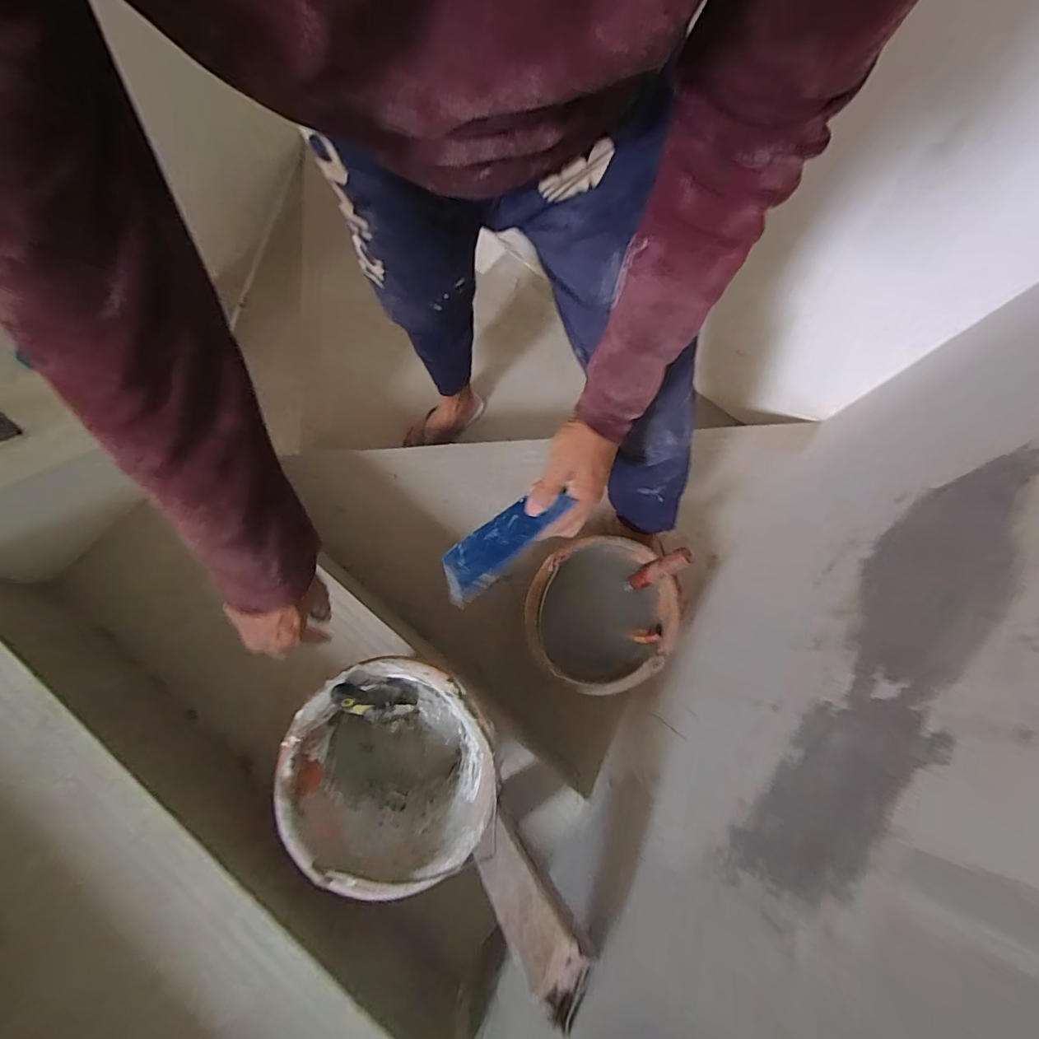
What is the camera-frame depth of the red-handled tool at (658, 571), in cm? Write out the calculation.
Opposite edges: (626, 585), (692, 554)
Real span across the line of sight ≈ 12.1 cm
Span in the image = sqrt((692 - 626)^2 + (585 - 554)^2) = 73 px
Focal length ≈ 490 px
Depth = focal length * real span / span in the image = 490 * 12.1 / 73 = 81.2 cm
